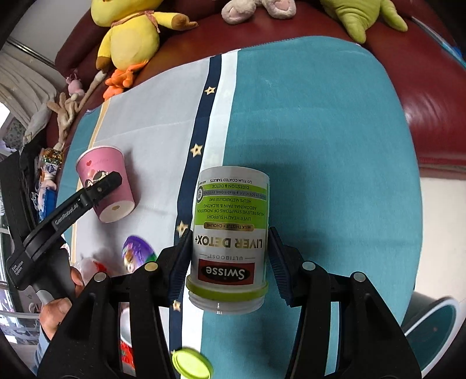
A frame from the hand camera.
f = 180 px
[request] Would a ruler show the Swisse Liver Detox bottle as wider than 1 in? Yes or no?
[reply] yes
